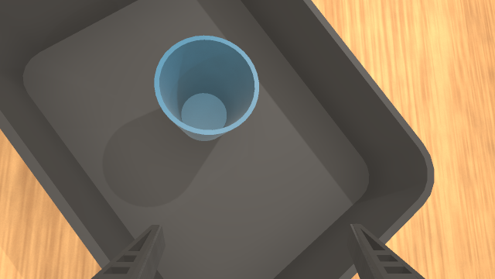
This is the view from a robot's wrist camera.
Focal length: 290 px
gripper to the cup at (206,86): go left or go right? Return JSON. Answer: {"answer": "left"}
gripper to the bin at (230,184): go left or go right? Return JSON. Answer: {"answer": "left"}
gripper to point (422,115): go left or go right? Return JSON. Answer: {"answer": "right"}
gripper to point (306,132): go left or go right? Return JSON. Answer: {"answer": "right"}
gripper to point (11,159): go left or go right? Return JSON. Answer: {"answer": "left"}
